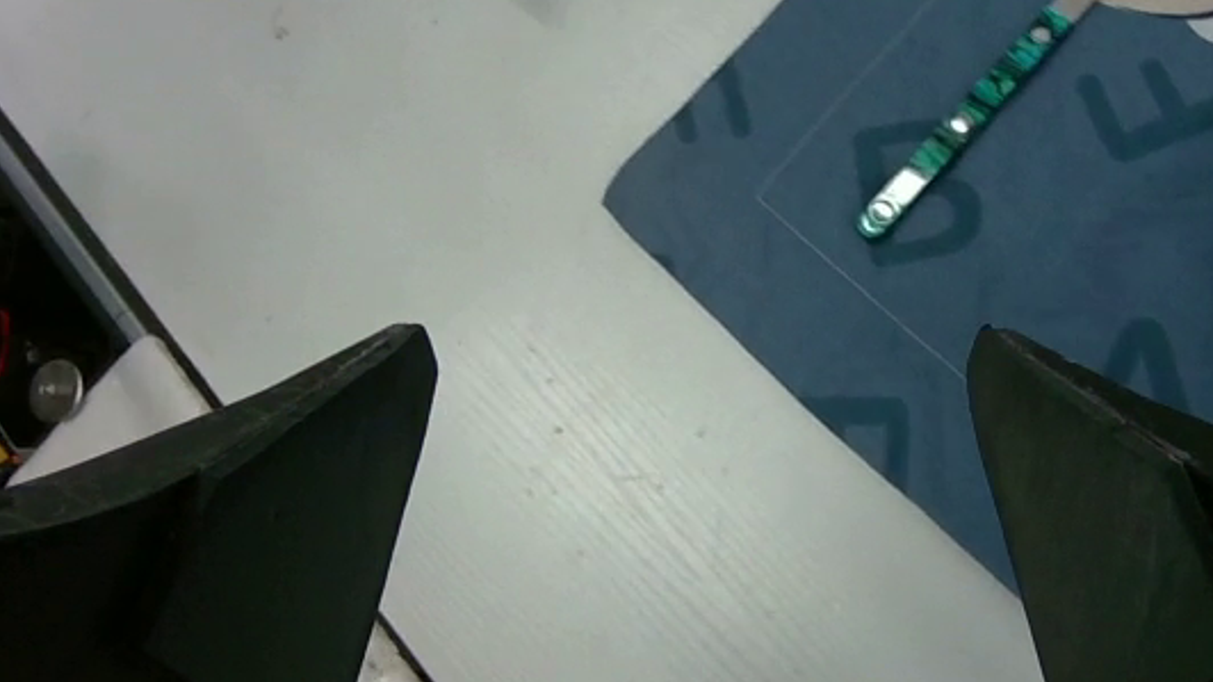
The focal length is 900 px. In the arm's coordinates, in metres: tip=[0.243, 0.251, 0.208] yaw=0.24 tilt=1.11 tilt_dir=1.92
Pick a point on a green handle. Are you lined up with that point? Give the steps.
Green handle: pixel (933, 158)
Where the gripper would land, going straight down: (819, 397)
Gap right in the image ~ 0.048 m
Gap up in the image ~ 0.089 m
Image right, in the arm's axes = (cos(yaw), sin(yaw)) = (cos(0.24), sin(0.24)) = (0.971, 0.238)
Image up, in the arm's axes = (-sin(yaw), cos(yaw)) = (-0.238, 0.971)
Move = gap right * image right + gap up * image up = 0.048 * (0.971, 0.238) + 0.089 * (-0.238, 0.971) = (0.025, 0.098) m
New position = tip + move = (0.243, 0.251) + (0.025, 0.098) = (0.268, 0.349) m
Distance to move = sqrt(0.025**2 + 0.098**2) = 0.101 m
Lined up (within 0.02 m)? 0.101 >= 0.02, so no
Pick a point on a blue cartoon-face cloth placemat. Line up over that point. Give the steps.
Blue cartoon-face cloth placemat: pixel (1100, 222)
Where the gripper would land, going straight down: (819, 397)
Gap right in the image ~ 0.107 m
Gap up in the image ~ 0.062 m
Image right, in the arm's axes = (cos(yaw), sin(yaw)) = (cos(0.24), sin(0.24)) = (0.971, 0.238)
Image up, in the arm's axes = (-sin(yaw), cos(yaw)) = (-0.238, 0.971)
Move = gap right * image right + gap up * image up = 0.107 * (0.971, 0.238) + 0.062 * (-0.238, 0.971) = (0.089, 0.086) m
New position = tip + move = (0.243, 0.251) + (0.089, 0.086) = (0.332, 0.337) m
Distance to move = sqrt(0.089**2 + 0.086**2) = 0.124 m
Already lined up (within 0.02 m)? 0.124 >= 0.02, so no
